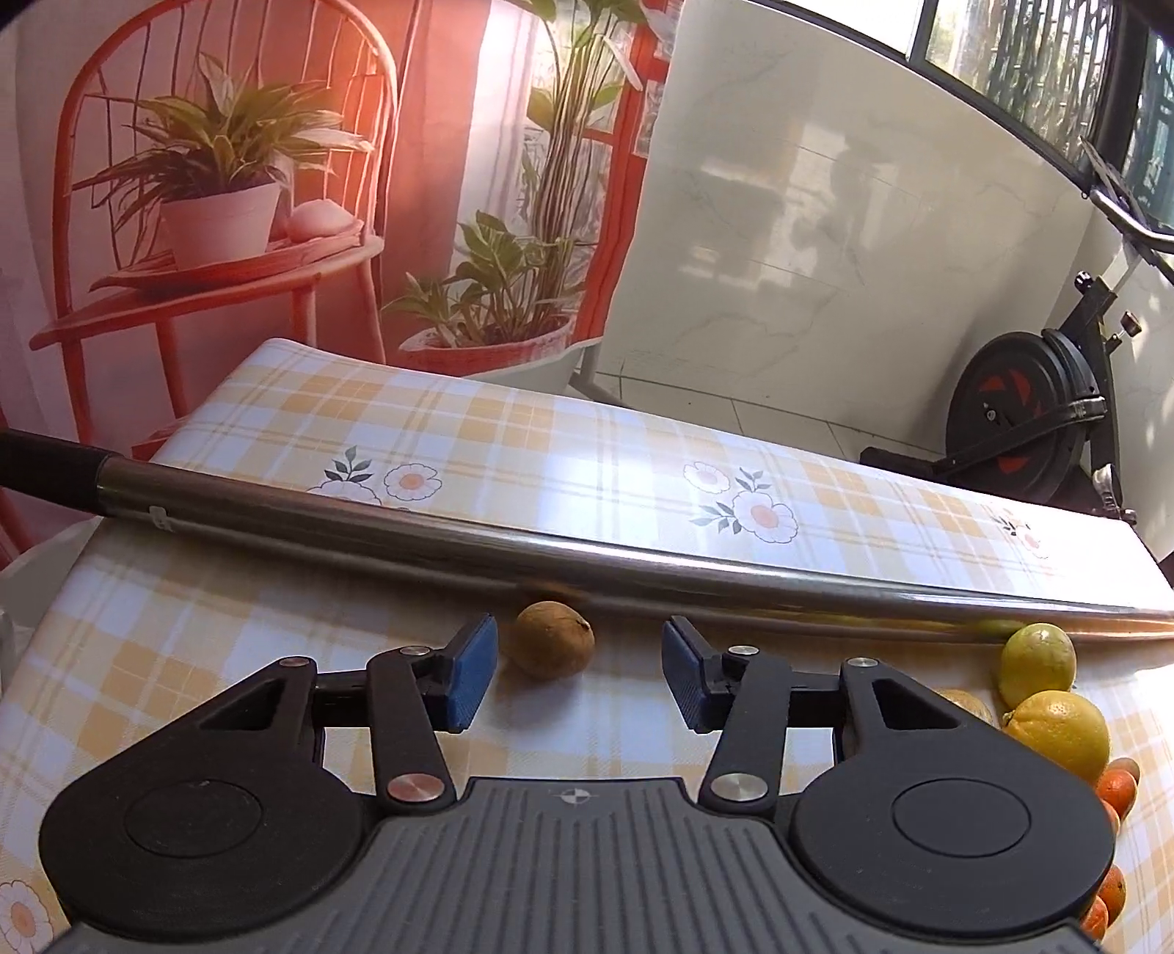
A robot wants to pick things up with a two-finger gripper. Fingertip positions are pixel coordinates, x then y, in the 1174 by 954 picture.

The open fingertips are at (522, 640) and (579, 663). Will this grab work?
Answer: No

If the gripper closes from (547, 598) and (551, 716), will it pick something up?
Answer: No

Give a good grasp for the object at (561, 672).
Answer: [[476, 645], [620, 656]]

